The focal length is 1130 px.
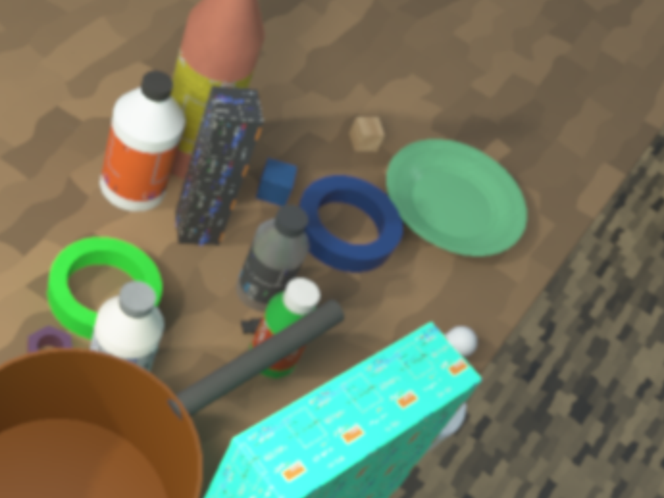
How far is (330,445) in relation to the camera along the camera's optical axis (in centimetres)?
74.5

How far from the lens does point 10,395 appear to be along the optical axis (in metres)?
0.93

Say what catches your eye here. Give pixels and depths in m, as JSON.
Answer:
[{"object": "box", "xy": [218, 164], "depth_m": 1.064}, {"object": "bottle", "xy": [220, 37], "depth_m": 1.064}, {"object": "pot", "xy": [79, 477], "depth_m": 0.965}]

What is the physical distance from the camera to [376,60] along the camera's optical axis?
4.659 ft

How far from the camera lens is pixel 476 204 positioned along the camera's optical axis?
1.31m

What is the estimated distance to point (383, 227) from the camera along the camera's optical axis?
1224mm

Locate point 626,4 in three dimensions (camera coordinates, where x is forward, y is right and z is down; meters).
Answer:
(1.655, 0.425, -0.353)

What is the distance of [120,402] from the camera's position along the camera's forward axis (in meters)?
0.96

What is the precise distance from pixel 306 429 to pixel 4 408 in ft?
1.06

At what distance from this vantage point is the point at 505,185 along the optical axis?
1327 millimetres

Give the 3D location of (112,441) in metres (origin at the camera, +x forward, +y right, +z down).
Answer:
(0.995, -0.196, 0.172)

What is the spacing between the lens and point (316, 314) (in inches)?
38.34

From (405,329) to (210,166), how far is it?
27.4 cm
